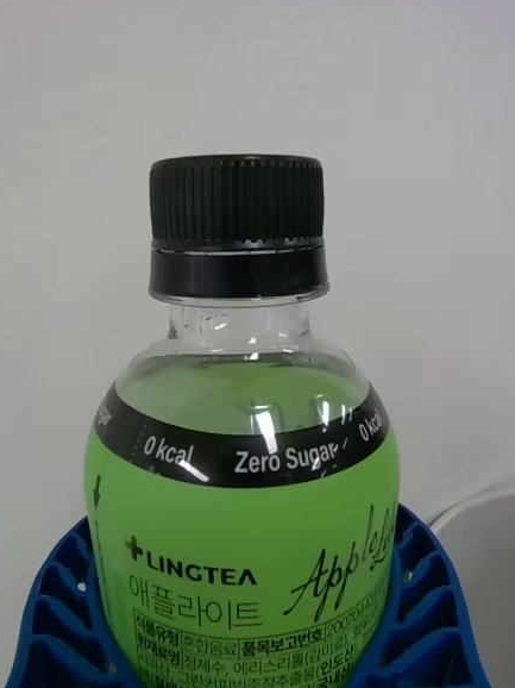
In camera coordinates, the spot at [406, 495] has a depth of 29.8 cm.
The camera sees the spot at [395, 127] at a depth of 26.0 cm.
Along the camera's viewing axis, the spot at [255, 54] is 24.4 cm out.
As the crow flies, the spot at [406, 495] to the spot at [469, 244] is 15.9 cm.
